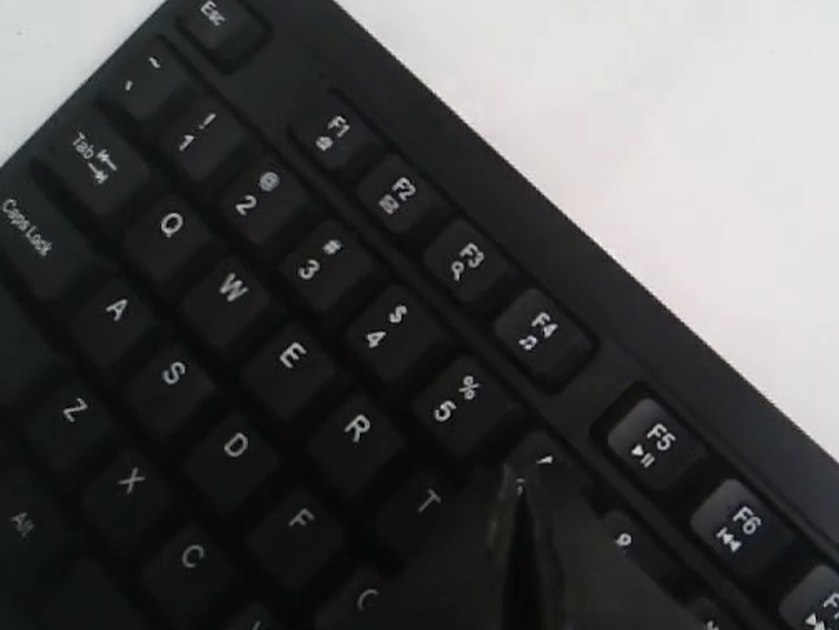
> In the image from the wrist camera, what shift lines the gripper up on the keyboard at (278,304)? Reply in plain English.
Just 4.5cm left and 2.5cm up.
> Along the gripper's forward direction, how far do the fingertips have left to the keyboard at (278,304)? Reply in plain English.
Something like 4.9cm.
